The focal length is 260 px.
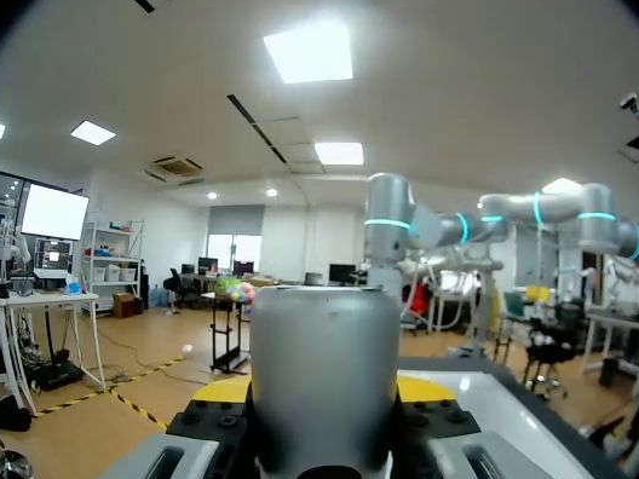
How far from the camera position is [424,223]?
1.806 feet

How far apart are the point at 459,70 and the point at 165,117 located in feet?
9.587

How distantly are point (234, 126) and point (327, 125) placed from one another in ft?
3.538

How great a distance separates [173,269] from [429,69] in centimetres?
535.2

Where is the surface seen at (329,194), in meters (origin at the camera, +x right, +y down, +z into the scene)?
(0.192, -0.868, 4.844)

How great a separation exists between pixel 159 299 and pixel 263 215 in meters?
2.900

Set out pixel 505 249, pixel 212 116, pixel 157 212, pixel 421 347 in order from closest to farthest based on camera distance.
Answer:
1. pixel 212 116
2. pixel 421 347
3. pixel 505 249
4. pixel 157 212

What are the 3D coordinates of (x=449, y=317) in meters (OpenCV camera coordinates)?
(2.405, 1.396, 4.139)

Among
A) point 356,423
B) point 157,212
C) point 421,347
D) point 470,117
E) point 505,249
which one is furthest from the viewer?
point 157,212

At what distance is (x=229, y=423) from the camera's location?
0.199ft

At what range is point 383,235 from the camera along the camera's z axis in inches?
20.04

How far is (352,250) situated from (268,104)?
10.868ft

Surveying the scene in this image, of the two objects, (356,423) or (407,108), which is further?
(407,108)

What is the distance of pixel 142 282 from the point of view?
4.056 metres

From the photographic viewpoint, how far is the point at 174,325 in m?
3.351

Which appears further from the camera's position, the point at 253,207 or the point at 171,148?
the point at 253,207

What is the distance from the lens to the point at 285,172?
417.0 cm

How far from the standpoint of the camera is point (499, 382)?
479mm

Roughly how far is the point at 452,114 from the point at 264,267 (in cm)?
438.8

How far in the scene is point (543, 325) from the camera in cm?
136.9

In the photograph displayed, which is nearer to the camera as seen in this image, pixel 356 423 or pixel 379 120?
pixel 356 423

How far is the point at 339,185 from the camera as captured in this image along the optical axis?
438.2 cm

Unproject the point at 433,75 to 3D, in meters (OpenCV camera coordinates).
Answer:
(0.913, -1.391, 1.651)
